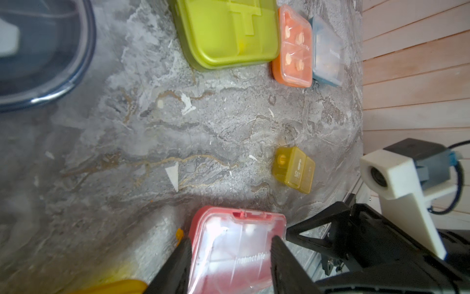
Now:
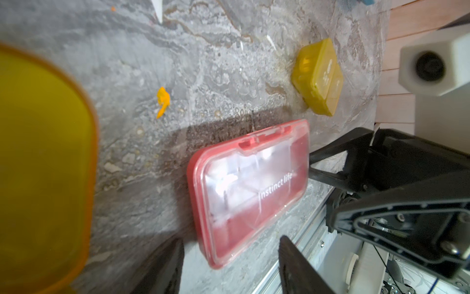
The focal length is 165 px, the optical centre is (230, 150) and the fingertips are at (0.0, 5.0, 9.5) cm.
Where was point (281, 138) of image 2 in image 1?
[263, 221]
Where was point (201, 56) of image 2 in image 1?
[202, 196]
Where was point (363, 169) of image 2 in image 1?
[345, 239]
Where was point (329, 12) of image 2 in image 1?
[299, 108]
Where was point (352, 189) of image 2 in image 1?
[337, 255]
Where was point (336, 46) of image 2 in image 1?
[310, 126]
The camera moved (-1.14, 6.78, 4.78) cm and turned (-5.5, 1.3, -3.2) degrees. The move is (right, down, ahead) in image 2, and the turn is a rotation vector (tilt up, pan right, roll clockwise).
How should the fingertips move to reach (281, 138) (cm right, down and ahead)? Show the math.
Match in image 1: (263, 221)
Lens distortion: small, but non-square pixels can throw off triangulation
Depth ≈ 11.6 cm
Right of the camera = (x - centre x) × depth / focal length = (281 - 230) × 11.6 / 165 = 3.6 cm
Down from the camera = (y - centre y) × depth / focal length = (138 - 150) × 11.6 / 165 = -0.8 cm
From the fingertips = (right, down, depth) - fingertips = (3.6, -0.8, 11.6) - (0.0, 5.0, 9.5) = (3.6, -5.8, 2.1) cm
Is that point where the fingertips would close? no
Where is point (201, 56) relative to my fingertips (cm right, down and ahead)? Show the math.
Match in image 1: (202, 196)
Lens distortion: small, but non-square pixels can throw off triangulation
Depth ≈ 8.8 cm
Right of the camera ≈ -1.6 cm
Down from the camera ≈ -4.7 cm
From the fingertips = (right, down, depth) - fingertips = (-1.6, -4.7, 8.8) - (0.0, 5.0, 9.5) = (-1.6, -9.7, -0.7) cm
Is that point where the fingertips would close? no
